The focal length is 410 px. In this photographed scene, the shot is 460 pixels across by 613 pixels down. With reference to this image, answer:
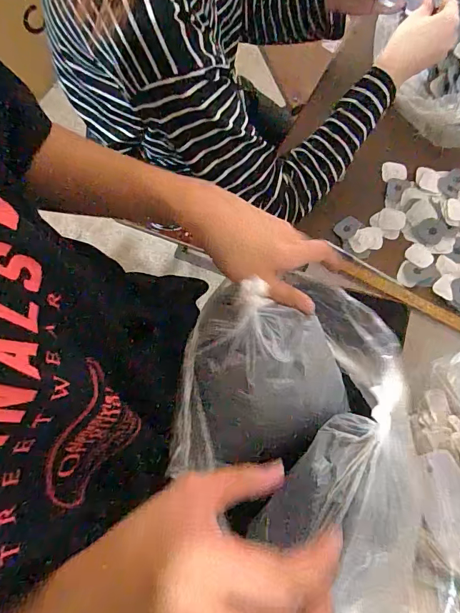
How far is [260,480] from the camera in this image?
0.967ft

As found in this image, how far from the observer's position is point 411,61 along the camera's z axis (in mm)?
497

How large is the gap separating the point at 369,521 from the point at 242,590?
14.5cm

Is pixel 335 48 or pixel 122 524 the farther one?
pixel 335 48

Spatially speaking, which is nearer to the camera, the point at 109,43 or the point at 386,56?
the point at 109,43

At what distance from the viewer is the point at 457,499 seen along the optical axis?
395 millimetres

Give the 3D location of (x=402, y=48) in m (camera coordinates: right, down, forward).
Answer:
(0.223, -0.334, 0.486)

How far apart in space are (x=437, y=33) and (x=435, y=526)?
558 millimetres

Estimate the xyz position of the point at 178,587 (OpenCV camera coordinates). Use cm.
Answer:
(-2.6, 15.2, 24.5)

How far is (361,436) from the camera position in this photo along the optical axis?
0.367 m

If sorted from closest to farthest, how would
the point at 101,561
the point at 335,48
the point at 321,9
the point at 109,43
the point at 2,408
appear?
1. the point at 2,408
2. the point at 101,561
3. the point at 109,43
4. the point at 321,9
5. the point at 335,48

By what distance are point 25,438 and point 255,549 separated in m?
0.142

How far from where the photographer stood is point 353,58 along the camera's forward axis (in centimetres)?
74.9

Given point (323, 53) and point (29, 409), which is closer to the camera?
point (29, 409)

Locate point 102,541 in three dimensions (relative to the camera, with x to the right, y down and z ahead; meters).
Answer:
(-0.077, 0.145, 0.285)

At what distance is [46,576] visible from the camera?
281 millimetres

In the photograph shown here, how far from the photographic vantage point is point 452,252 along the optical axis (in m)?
0.588

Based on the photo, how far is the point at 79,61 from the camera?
1.633ft

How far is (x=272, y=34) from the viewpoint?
2.287ft

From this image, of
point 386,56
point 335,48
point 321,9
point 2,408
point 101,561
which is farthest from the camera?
point 335,48

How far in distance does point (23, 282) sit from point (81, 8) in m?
0.307

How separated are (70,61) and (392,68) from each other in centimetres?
41.0

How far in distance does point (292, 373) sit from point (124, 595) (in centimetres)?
18.5
